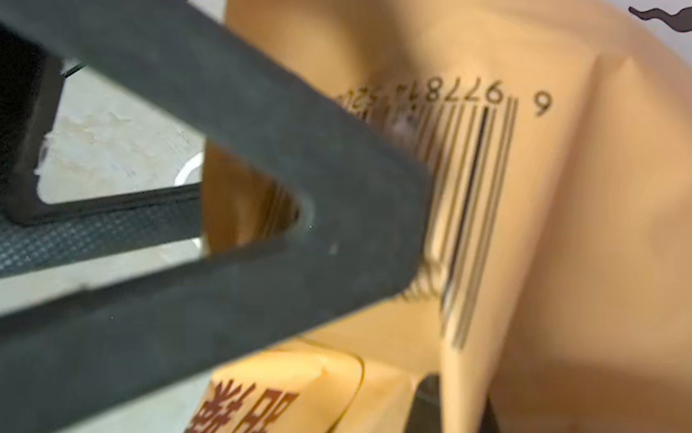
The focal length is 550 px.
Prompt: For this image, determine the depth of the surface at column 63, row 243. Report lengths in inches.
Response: That's 4.9 in.

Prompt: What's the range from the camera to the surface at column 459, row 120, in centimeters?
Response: The surface at column 459, row 120 sits about 7.4 cm away.

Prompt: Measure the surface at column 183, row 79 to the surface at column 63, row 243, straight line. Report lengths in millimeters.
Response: Somewhere around 82 mm.

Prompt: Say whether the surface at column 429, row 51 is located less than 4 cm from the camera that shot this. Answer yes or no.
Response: no

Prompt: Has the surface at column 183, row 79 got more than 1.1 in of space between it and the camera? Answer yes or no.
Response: yes

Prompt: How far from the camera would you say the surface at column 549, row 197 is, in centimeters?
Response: Looks like 7.2 cm.

